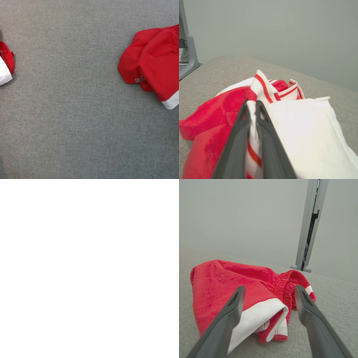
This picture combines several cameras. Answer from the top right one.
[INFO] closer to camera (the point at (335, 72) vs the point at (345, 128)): The point at (345, 128)
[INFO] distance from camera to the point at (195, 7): 0.470 meters
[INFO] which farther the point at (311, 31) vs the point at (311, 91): The point at (311, 31)
